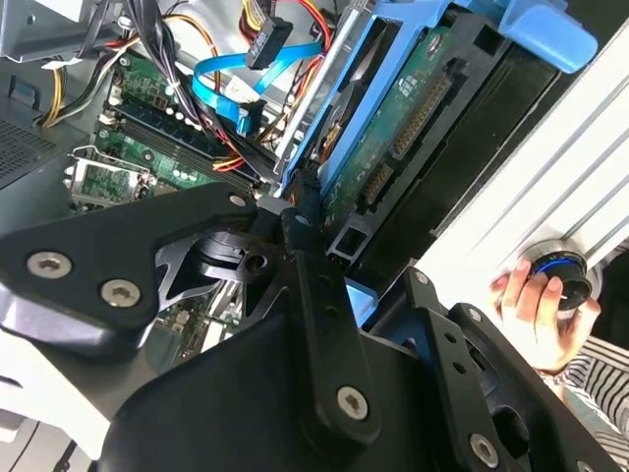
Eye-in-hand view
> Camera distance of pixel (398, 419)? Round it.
around 0.07 m
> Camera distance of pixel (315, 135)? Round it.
around 0.19 m
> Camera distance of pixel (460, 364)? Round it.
around 0.08 m
